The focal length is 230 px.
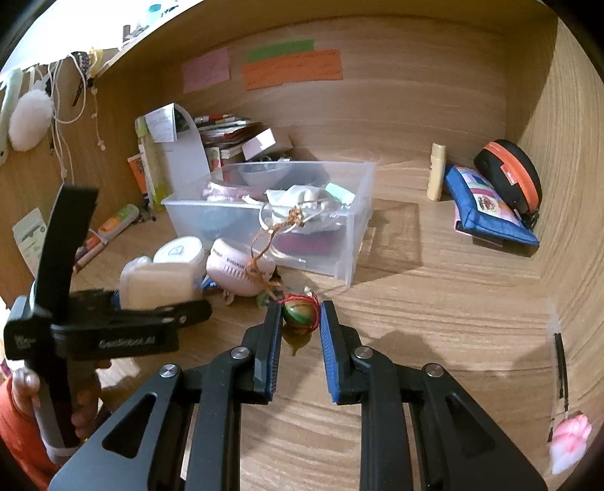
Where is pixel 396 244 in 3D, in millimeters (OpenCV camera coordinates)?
(120, -8, 267)

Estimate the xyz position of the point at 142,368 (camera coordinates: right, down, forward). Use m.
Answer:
(-0.138, 0.104, 0.153)

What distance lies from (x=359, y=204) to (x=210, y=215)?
0.533ft

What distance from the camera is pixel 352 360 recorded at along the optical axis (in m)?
0.07

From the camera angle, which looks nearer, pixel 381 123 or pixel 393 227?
pixel 393 227

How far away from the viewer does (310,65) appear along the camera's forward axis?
0.33m

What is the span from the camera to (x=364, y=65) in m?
0.30

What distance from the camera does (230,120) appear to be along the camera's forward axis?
1.310ft

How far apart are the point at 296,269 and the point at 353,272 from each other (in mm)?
61

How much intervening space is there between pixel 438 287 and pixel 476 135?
31.8 centimetres

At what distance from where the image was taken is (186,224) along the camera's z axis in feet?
0.92

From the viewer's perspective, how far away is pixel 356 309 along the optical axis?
0.20 meters

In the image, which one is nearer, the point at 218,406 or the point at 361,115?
the point at 218,406

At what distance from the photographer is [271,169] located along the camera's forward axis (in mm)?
359

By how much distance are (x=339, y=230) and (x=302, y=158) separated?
1.024 ft

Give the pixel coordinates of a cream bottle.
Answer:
[436, 172]

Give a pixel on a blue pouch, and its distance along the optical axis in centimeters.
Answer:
[487, 208], 21.3 centimeters

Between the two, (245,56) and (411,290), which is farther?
(245,56)

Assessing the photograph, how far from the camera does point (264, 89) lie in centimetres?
38.8
